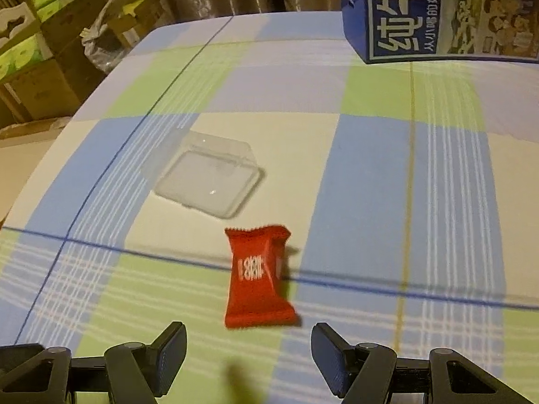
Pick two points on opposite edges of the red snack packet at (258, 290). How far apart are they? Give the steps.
Actual size ~ 6.1 cm
Opposite edges: (253, 229), (261, 324)
Size in pixels = sqrt((261 - 253)**2 + (324 - 229)**2) = 95 px
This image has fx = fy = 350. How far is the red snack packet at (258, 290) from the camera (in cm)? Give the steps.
Distance from the camera = focal length * actual size / size in pixels = 350 * 6.1 / 95 = 22.5 cm
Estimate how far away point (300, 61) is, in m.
0.368
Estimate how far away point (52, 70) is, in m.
0.849
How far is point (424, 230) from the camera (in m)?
0.223
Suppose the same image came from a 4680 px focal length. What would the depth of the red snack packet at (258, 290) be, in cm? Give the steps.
Distance from the camera = focal length * actual size / size in pixels = 4680 * 6.1 / 95 = 300.5 cm
